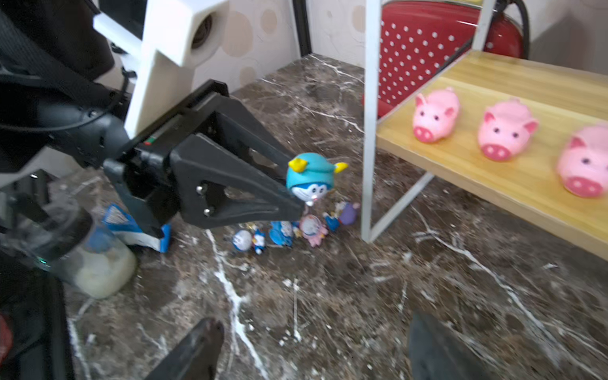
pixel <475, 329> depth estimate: 26.2cm.
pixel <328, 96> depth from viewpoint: 61.0cm.
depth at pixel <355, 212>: 35.5cm.
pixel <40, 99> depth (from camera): 18.1cm.
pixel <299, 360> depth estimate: 27.3cm.
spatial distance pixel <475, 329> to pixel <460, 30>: 32.6cm.
